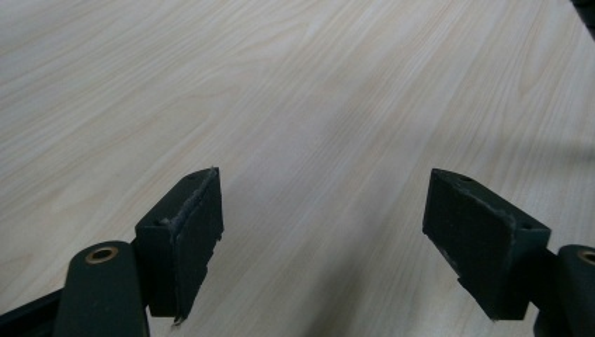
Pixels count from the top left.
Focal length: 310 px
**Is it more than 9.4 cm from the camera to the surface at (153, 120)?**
yes

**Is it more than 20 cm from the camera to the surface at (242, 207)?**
no

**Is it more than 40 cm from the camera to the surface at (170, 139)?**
no

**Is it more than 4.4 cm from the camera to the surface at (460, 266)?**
yes

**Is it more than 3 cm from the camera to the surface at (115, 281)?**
yes

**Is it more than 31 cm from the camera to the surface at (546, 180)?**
no

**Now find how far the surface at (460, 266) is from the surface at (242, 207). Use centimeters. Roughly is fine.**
That's roughly 11 cm.

